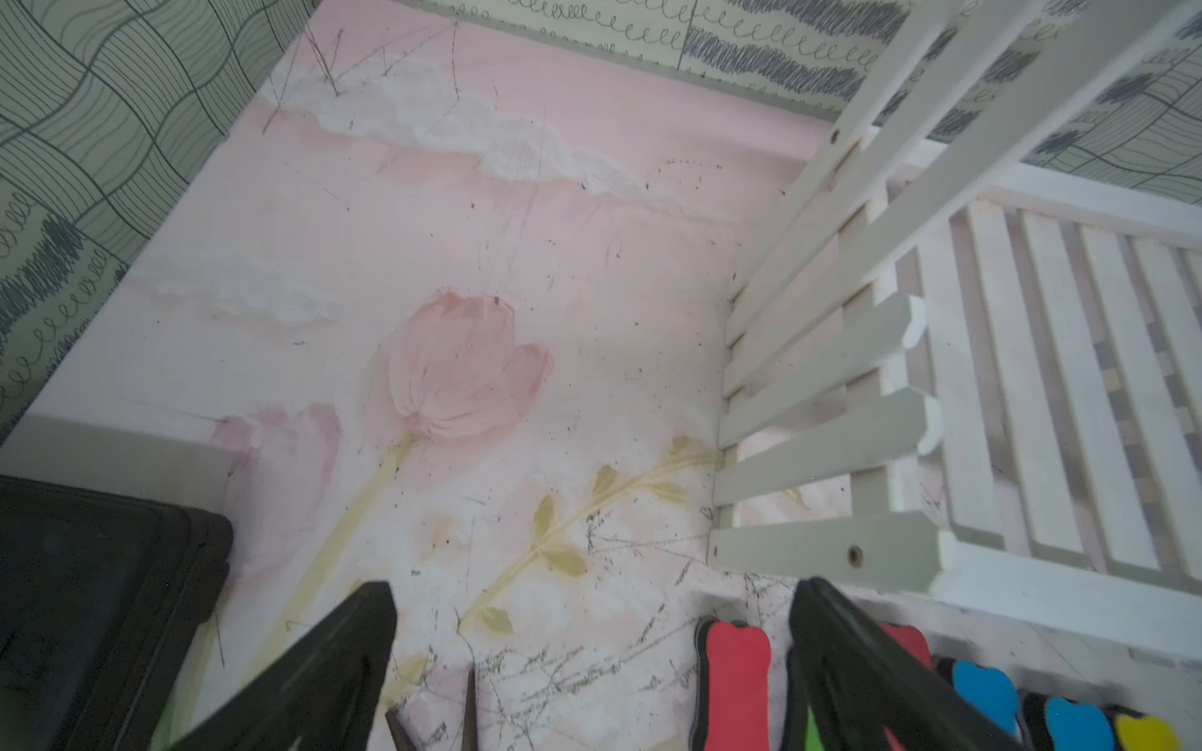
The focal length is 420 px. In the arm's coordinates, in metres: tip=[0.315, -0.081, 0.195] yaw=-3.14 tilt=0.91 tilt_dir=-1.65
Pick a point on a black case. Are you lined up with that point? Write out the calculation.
Black case: pixel (97, 618)
Going straight down, the gripper lands at: (564, 586)
Error right in the image ≈ -0.197 m
Error up in the image ≈ -0.010 m
Image right, in the arm's axes = (cos(yaw), sin(yaw)) = (cos(-3.14), sin(-3.14)) = (-1.000, -0.002)
Image up, in the arm's axes = (-sin(yaw), cos(yaw)) = (0.002, -1.000)
Move = error right × image right + error up × image up = -0.197 × (-1.000, -0.002) + (-0.010) × (0.002, -1.000) = (0.197, 0.010) m
New position = tip + move = (0.315, -0.081) + (0.197, 0.010) = (0.512, -0.071) m
Length of the move = √(0.197² + 0.010²) = 0.197 m
Lined up (within 0.02 m)? 0.197 ≥ 0.02, so no
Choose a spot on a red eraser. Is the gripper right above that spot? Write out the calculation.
Red eraser: pixel (735, 676)
Going straight down, the gripper lands at: (564, 586)
Error right in the image ≈ 0.095 m
Error up in the image ≈ -0.041 m
Image right, in the arm's axes = (cos(yaw), sin(yaw)) = (cos(-3.14), sin(-3.14)) = (-1.000, -0.002)
Image up, in the arm's axes = (-sin(yaw), cos(yaw)) = (0.002, -1.000)
Move = error right × image right + error up × image up = 0.095 × (-1.000, -0.002) + (-0.041) × (0.002, -1.000) = (-0.095, 0.041) m
New position = tip + move = (0.315, -0.081) + (-0.095, 0.041) = (0.220, -0.040) m
Length of the move = √((-0.095)² + 0.041²) = 0.103 m
Lined up (within 0.02 m)? 0.103 ≥ 0.02, so no
